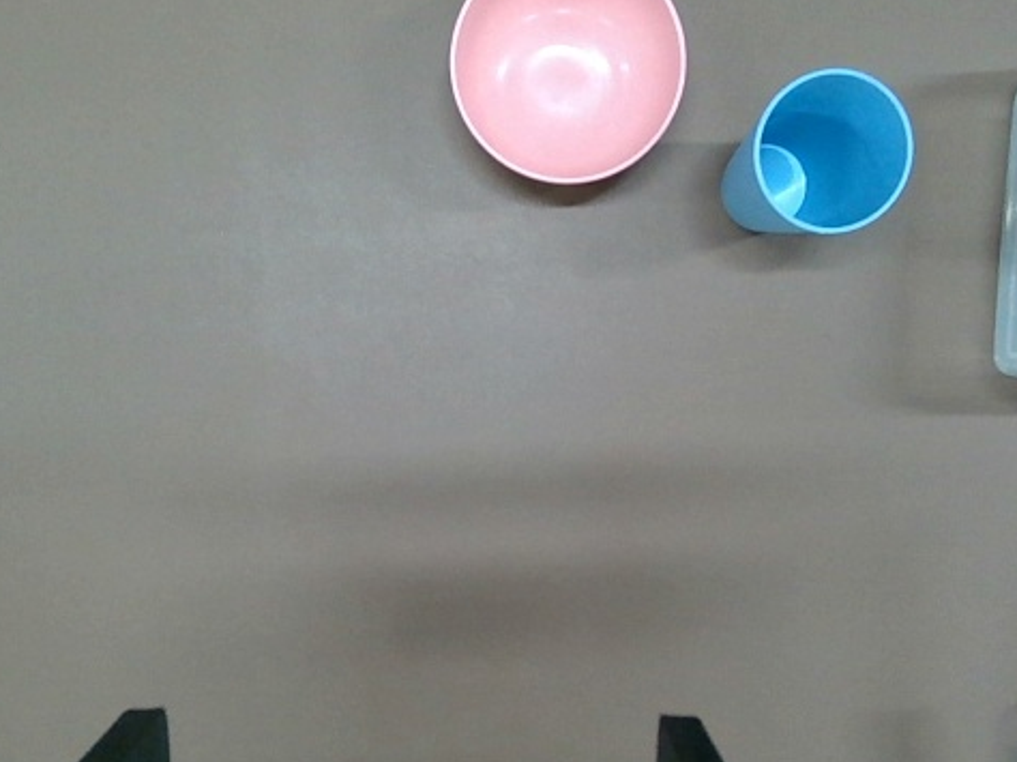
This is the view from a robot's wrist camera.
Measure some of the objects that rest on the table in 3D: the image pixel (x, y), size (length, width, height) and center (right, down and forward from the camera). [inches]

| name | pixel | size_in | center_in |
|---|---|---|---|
| blue cup | [831, 151] | [3.4, 3.1, 4.1] | [6.5, -4.8, 19.4] |

